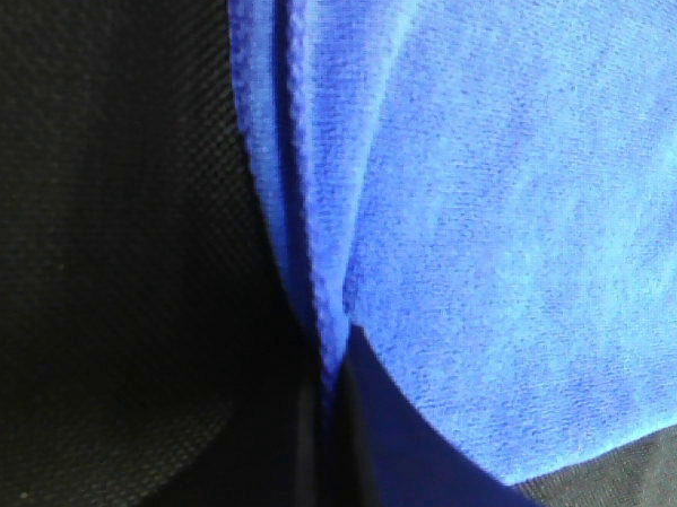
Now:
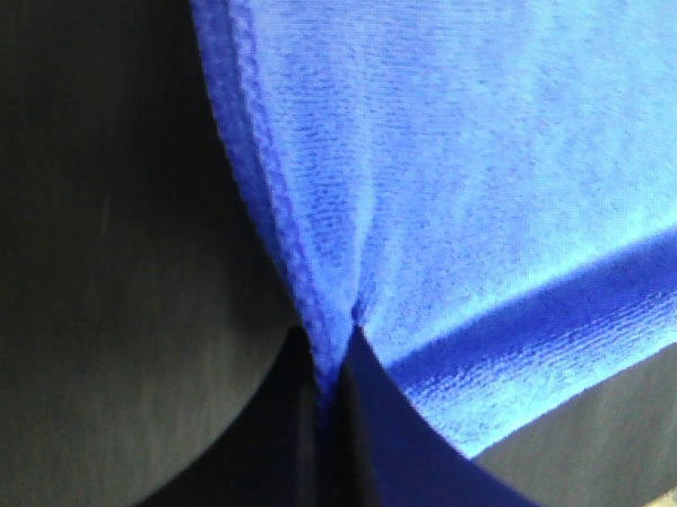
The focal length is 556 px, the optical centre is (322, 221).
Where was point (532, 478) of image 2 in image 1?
out of view
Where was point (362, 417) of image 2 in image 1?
on the gripper
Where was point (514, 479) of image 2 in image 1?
out of view
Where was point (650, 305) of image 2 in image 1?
out of view
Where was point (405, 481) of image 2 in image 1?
on the gripper
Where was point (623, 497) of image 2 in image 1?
out of view
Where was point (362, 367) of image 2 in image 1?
on the gripper
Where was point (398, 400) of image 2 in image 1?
on the gripper
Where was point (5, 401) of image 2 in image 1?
out of view
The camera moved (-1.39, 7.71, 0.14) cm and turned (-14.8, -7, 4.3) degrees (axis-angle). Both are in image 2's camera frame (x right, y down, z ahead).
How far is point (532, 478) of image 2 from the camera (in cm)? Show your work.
In image 1: out of view, so can't triangulate
Depth ≈ 23.9 cm
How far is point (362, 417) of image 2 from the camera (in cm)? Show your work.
In image 1: it moves with the camera, so can't triangulate
Depth ≈ 8.2 cm
